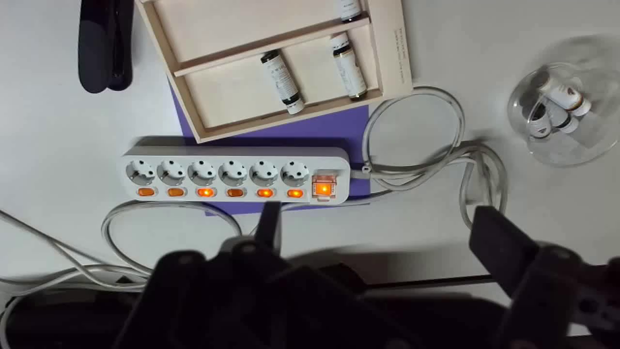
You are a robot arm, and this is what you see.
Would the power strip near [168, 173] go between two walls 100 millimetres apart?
yes
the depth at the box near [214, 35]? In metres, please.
0.435 metres
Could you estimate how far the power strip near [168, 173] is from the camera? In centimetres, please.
50.1 centimetres
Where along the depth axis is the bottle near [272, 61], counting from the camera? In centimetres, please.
42.9 centimetres
